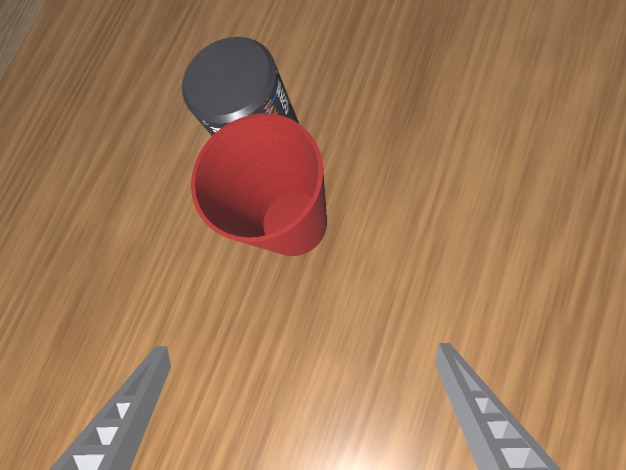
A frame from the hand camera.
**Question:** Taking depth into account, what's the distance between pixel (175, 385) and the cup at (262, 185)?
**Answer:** About 195 millimetres

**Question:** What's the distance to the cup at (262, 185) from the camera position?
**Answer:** About 335 millimetres

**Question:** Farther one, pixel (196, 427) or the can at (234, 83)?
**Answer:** Pixel (196, 427)

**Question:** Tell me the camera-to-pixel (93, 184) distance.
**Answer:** About 411 millimetres

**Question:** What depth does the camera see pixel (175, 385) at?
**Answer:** About 342 millimetres

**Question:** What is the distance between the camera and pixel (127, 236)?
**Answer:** About 388 millimetres

